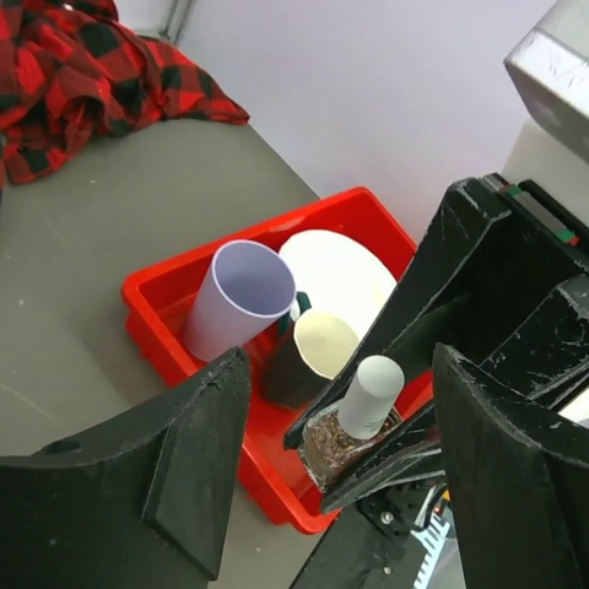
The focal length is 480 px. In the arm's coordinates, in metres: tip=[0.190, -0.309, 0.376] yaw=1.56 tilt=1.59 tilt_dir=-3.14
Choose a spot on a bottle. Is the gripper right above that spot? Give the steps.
Bottle: pixel (371, 390)
Going straight down, the gripper lands at: (107, 568)
Offset right in the picture ≈ 0.010 m
Offset up in the picture ≈ -0.009 m (measured in the arm's xy plane; from this camera angle, the point appears above the landing spot)
Picture right, in the arm's axes = (cos(yaw), sin(yaw)) = (cos(1.56), sin(1.56)) = (0.011, 1.000)
Picture up, in the arm's axes = (-sin(yaw), cos(yaw)) = (-1.000, 0.011)
Move = offset right × picture right + offset up × picture up = 0.010 × (0.011, 1.000) + (-0.009) × (-1.000, 0.011) = (0.009, 0.010) m
Goal = tip + move = (0.190, -0.309) + (0.009, 0.010) = (0.199, -0.299) m
Distance to move = √(0.009² + 0.010²) = 0.013 m
Lined up (within 0.02 m)? 0.013 < 0.02, so yes
